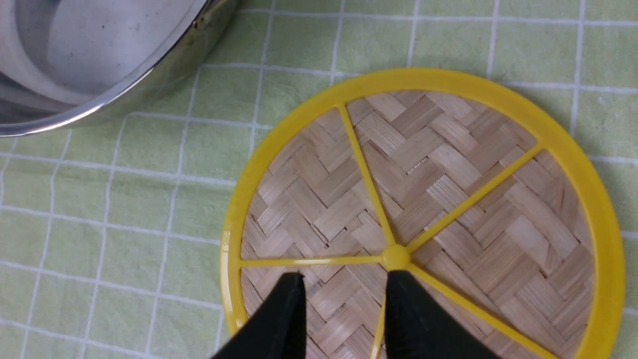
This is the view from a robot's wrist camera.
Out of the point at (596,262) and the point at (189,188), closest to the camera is the point at (596,262).
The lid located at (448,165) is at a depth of 26.1 cm.
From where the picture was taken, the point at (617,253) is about 24.1 cm away.
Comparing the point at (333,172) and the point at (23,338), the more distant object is the point at (23,338).
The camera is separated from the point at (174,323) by 31.5 cm.
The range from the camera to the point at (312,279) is 26.6 cm.
